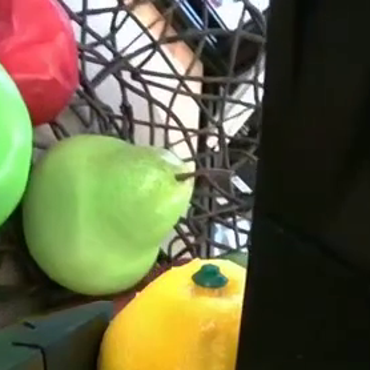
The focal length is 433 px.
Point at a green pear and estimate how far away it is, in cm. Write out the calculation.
Pixel: (103, 213)
Edge pixels: (55, 280), (138, 145)
Size in the image = √((138 − 55)² + (280 − 145)²) = 158 px
Actual size ≈ 6.4 cm
Depth = focal length × actual size / size in the image = 433 × 6.4 / 158 = 17.5 cm
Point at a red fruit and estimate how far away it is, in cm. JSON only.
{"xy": [16, 48], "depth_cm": 16.1}
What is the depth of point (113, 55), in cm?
29.3
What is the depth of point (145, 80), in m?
0.317
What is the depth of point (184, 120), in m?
0.368
